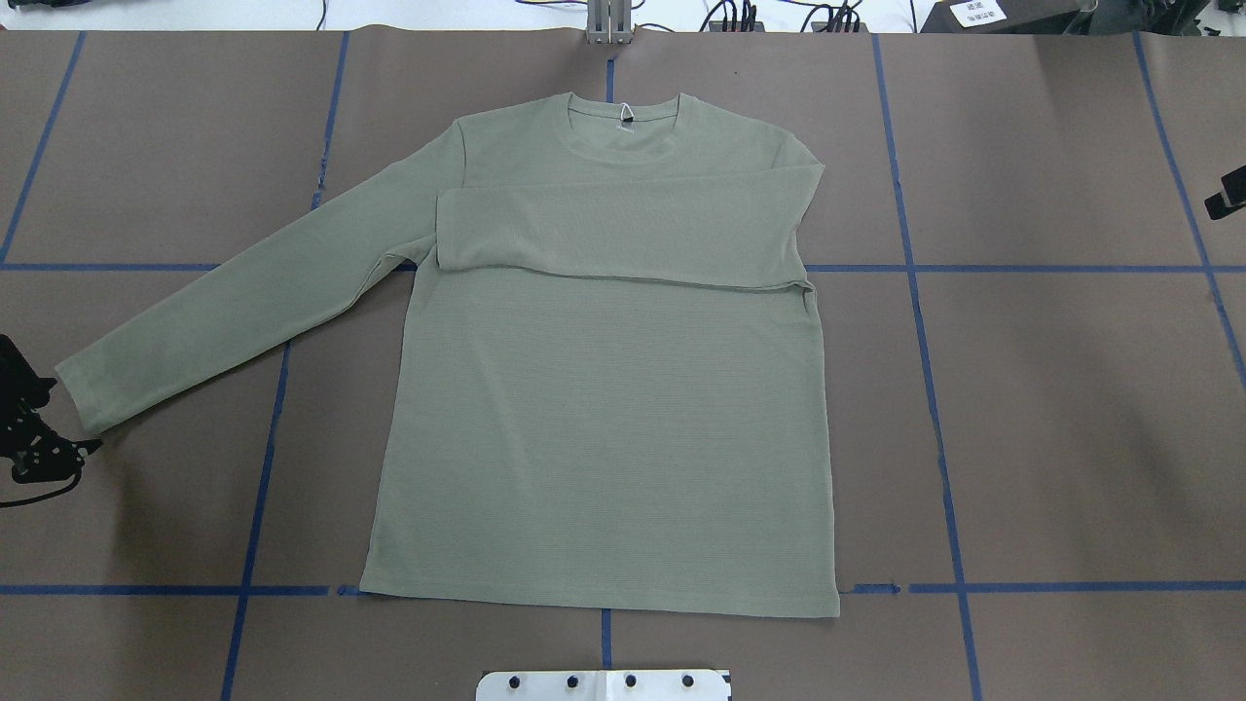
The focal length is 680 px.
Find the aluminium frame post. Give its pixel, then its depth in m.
(608, 22), 0.989 m
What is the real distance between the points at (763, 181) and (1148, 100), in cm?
60.7
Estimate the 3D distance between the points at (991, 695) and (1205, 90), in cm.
94.4
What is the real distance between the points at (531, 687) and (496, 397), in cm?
32.2
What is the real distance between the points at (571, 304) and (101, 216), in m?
0.65
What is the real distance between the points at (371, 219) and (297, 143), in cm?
17.5
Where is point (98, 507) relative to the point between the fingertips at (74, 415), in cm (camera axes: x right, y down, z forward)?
3.4, 10.6, -0.7
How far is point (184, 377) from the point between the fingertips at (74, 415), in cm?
11.9
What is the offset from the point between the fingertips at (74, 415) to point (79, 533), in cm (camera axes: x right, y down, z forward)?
2.8, 13.0, -2.8
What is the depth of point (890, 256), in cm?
90.8
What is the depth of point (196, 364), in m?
0.84
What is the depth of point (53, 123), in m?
0.97
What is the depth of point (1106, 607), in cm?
75.9
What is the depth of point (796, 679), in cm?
73.0
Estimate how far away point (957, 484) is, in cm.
80.2
